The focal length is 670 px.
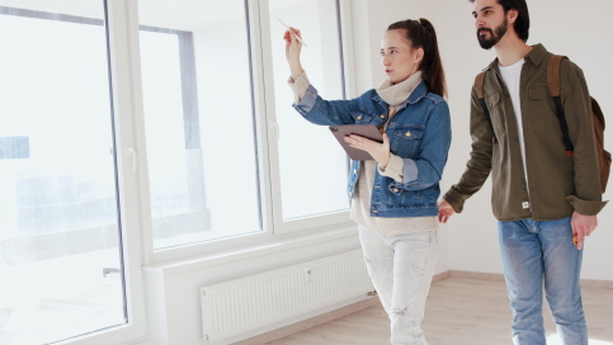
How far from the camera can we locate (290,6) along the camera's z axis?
451cm

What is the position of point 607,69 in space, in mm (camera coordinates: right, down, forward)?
(2086, -717, 4583)

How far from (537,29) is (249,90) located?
7.39 ft

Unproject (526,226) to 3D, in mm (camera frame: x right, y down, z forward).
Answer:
(706, 173, 2143)

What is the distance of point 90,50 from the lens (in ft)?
11.1

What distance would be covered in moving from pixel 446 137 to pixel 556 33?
10.2 ft

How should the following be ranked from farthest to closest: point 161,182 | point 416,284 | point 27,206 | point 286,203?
1. point 286,203
2. point 161,182
3. point 27,206
4. point 416,284

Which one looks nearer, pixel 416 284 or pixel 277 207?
pixel 416 284

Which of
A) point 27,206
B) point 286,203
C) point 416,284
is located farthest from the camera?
point 286,203

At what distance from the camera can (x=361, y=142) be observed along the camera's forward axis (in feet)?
6.84

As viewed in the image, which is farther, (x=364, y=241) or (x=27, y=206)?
(x=27, y=206)

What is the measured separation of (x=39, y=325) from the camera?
3139 millimetres

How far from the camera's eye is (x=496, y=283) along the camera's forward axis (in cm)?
513

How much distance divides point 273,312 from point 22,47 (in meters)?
1.93

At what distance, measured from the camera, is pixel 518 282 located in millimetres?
2146

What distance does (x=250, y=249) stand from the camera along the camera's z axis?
12.8 feet

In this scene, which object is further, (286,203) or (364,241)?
(286,203)

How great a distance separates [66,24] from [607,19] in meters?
3.51

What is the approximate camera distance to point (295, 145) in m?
4.48

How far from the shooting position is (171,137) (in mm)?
3742

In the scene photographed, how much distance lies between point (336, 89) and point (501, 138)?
8.89 ft

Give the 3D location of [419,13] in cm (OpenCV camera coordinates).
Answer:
(90, -127, 531)

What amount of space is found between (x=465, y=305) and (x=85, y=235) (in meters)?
2.49
